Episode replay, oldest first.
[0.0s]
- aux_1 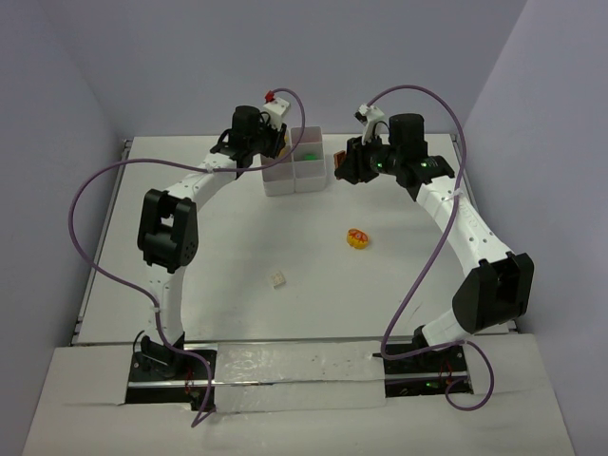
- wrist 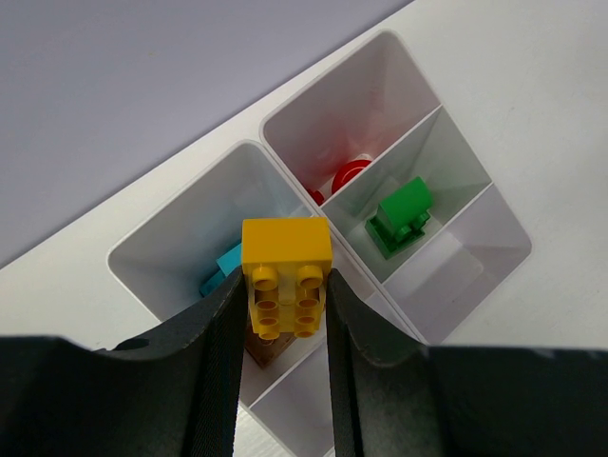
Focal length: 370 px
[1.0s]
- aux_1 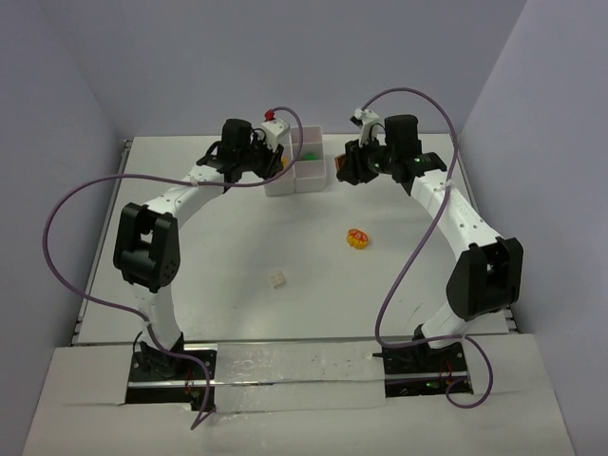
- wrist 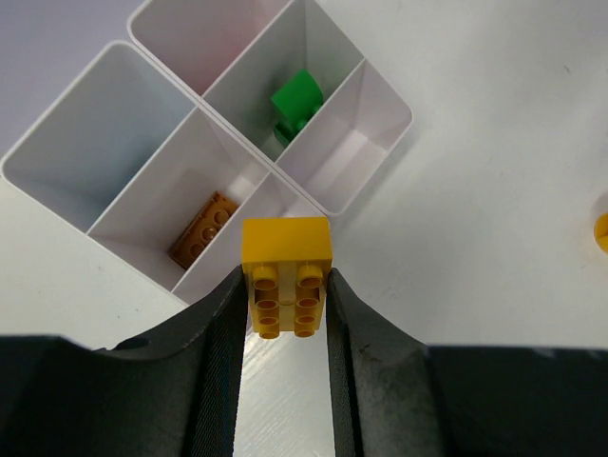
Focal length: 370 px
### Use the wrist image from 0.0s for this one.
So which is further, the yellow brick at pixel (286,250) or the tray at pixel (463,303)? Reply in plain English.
The farther one is the tray.

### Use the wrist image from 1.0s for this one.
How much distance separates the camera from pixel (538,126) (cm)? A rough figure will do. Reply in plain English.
About 32 cm.

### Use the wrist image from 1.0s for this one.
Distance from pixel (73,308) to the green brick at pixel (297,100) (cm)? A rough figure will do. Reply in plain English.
Around 25 cm, point to point.

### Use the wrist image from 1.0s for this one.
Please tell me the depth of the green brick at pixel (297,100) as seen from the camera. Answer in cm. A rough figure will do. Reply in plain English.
26 cm, roughly.

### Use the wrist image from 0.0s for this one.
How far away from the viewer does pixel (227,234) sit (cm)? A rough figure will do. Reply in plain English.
26 cm, roughly.

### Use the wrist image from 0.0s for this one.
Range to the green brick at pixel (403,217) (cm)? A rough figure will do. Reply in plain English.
The camera is 24 cm from the green brick at pixel (403,217).

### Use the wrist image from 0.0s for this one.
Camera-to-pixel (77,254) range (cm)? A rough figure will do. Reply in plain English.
32 cm from the camera.

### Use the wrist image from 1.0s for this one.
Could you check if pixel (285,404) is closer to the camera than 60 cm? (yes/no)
Yes

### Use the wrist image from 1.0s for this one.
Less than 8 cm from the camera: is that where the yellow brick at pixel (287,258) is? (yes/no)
No

